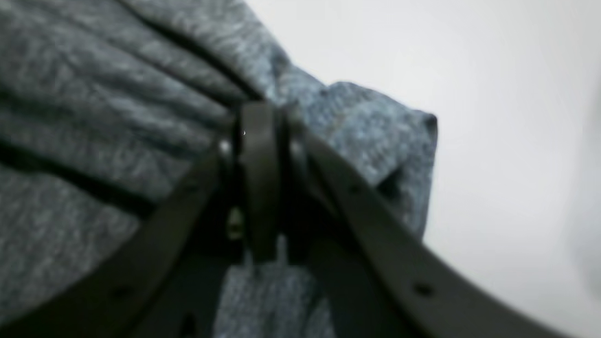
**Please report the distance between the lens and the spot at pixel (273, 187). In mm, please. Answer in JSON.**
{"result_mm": 98}

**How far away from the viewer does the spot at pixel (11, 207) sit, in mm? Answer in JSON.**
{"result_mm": 121}

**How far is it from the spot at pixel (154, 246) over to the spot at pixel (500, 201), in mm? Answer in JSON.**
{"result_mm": 178}

